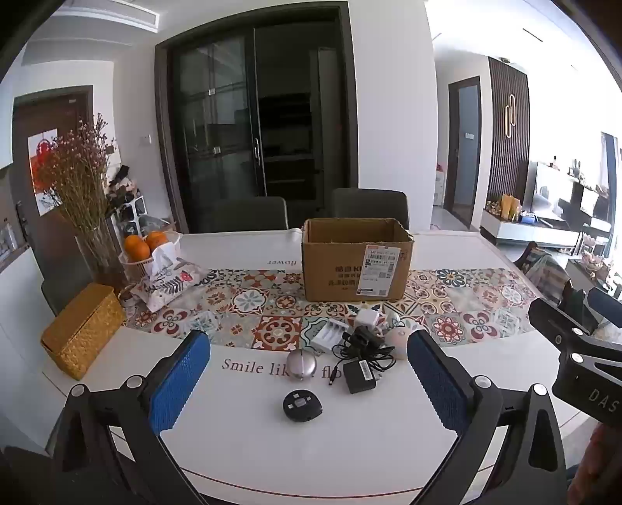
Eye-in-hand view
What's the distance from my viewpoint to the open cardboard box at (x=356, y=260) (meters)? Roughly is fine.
~0.48 meters.
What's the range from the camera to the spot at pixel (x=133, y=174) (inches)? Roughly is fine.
~66 inches.
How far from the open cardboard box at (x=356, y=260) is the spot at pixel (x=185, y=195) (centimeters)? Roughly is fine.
~193 centimeters.
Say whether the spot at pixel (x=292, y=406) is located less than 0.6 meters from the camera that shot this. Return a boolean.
True
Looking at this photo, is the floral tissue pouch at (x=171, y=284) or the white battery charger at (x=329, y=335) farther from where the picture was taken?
The floral tissue pouch.
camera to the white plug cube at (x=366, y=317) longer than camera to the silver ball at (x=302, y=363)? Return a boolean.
True
